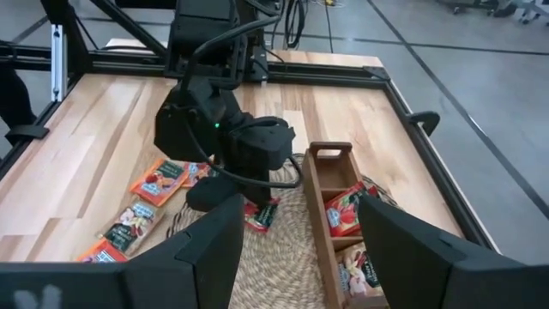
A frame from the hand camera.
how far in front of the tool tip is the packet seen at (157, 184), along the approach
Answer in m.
around 0.300 m
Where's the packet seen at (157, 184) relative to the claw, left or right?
left
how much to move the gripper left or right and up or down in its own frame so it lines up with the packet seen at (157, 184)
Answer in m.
left by 0.199 m, down by 0.142 m
